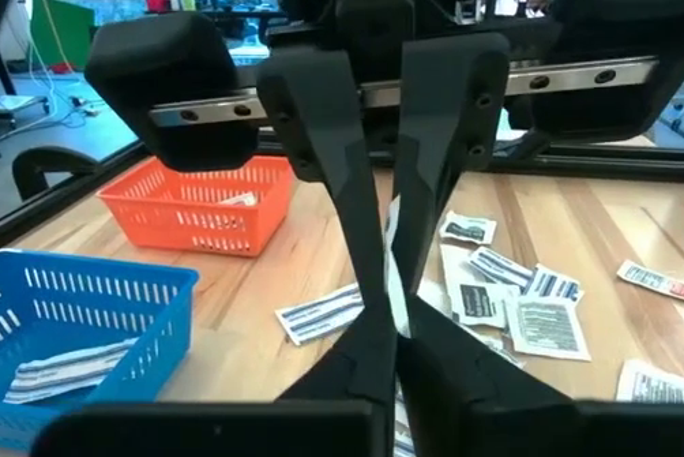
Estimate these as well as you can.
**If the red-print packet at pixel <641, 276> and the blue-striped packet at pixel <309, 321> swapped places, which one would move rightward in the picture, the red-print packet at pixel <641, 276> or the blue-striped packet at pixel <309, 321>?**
the blue-striped packet

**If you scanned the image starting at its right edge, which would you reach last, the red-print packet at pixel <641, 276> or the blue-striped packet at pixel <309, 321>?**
the blue-striped packet

